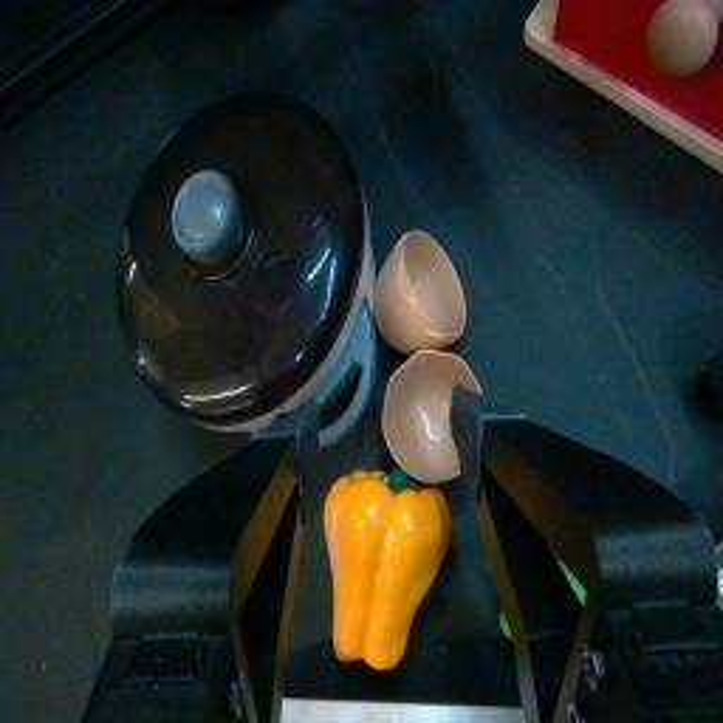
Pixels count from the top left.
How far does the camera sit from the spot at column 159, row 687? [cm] 6.6 centimetres
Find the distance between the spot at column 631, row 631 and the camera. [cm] 6.8 centimetres
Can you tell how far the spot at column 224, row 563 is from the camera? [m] 0.071 metres
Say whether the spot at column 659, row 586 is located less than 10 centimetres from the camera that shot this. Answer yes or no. yes
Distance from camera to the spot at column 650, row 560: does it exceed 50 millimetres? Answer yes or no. yes
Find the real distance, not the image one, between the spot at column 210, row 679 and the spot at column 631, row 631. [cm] 6.5 centimetres
